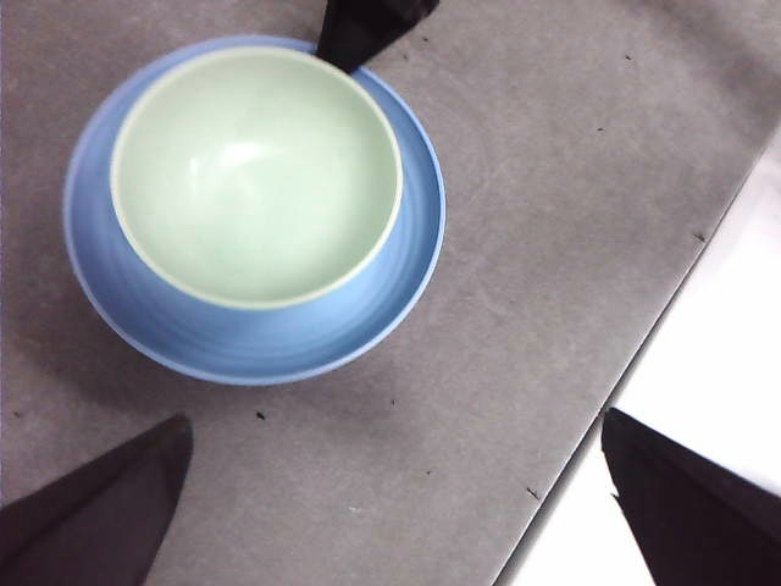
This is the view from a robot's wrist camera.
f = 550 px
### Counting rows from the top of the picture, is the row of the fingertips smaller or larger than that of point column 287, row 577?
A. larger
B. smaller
B.

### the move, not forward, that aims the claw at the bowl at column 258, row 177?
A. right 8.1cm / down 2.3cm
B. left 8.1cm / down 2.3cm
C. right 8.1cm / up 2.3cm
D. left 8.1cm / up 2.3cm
D.

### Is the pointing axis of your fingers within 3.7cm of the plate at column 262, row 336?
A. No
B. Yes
A.

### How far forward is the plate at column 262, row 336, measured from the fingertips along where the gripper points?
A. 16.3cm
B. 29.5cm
A.

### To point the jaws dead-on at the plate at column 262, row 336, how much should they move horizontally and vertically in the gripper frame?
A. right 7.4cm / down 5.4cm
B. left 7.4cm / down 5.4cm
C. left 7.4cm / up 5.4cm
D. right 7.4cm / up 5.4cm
B.

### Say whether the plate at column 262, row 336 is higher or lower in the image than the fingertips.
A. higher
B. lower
A.

